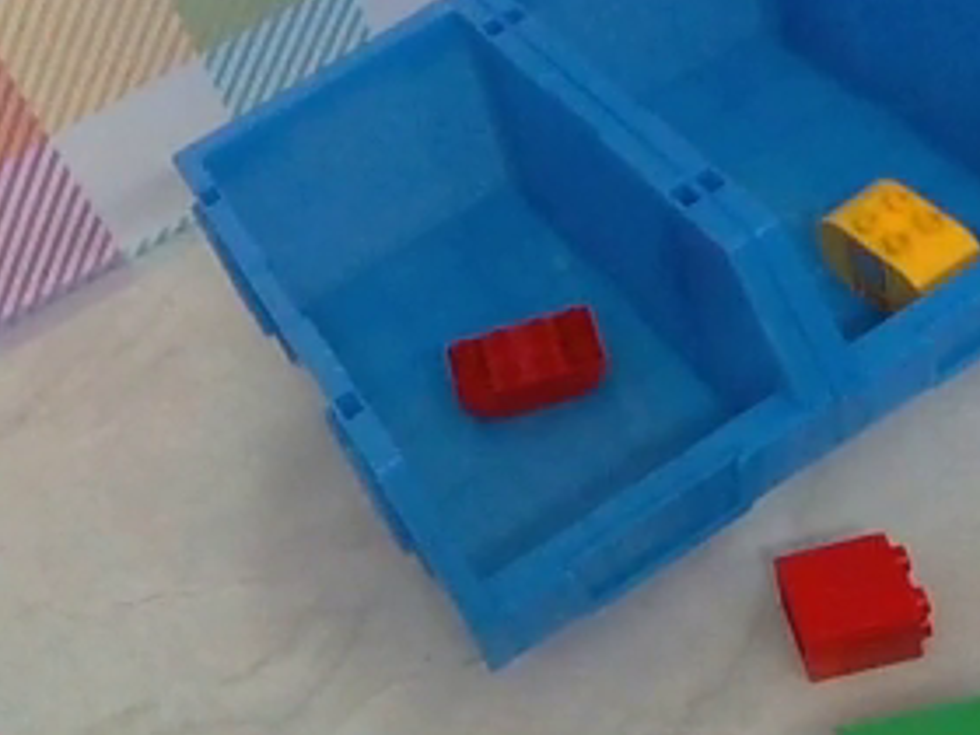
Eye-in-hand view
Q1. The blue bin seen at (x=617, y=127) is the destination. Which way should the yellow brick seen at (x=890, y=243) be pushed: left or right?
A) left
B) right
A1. A

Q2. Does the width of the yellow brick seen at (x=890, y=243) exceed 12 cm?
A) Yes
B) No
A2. B

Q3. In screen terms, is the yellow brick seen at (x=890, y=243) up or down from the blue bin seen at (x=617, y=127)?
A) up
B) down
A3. B

